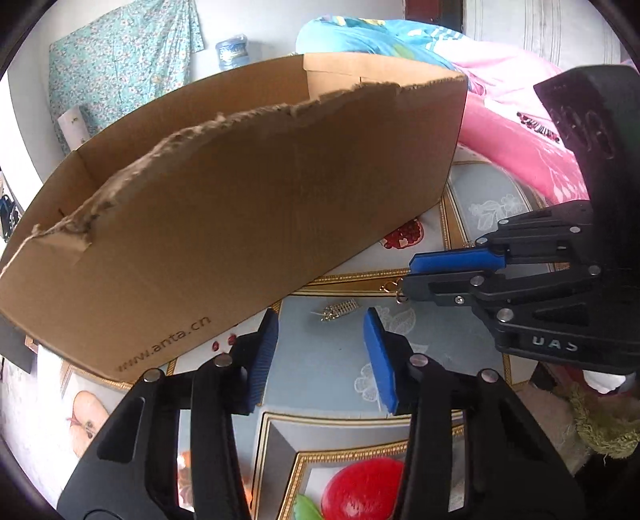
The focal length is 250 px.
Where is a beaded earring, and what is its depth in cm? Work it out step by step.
Location: (335, 311)
Edge pixels: (320, 317), (356, 302)
Size in pixels = sqrt((356 - 320)^2 + (317 - 302)^2) = 39 px
Real size ≈ 2.3 cm
Depth = focal length * real size / size in pixels = 250 * 2.3 / 39 = 14.7 cm
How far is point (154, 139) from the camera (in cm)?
20.1
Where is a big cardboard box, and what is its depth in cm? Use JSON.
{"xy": [248, 192], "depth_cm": 8.6}
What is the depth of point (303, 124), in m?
0.08
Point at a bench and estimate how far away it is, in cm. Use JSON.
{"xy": [328, 360], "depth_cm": 12.4}
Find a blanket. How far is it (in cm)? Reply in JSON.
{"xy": [516, 140], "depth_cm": 22.9}
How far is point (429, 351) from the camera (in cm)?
12.2
